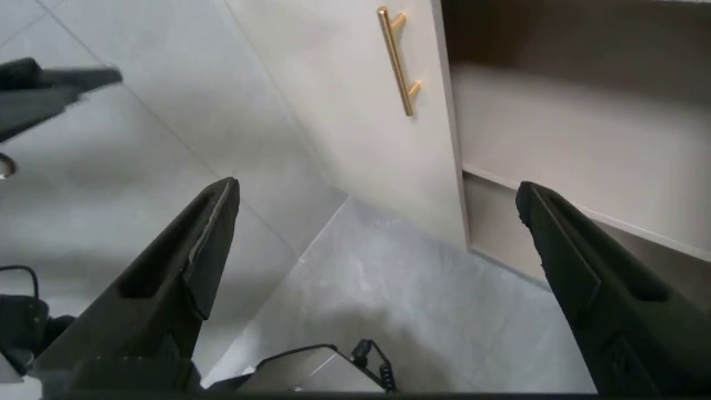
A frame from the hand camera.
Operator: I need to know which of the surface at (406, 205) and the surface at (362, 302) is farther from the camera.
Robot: surface at (362, 302)
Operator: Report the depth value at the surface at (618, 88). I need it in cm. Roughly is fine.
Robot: 56
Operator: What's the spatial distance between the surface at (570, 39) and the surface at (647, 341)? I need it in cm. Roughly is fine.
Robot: 73
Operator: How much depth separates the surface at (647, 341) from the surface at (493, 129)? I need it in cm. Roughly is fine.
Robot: 52
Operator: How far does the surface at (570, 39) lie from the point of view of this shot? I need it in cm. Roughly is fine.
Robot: 65
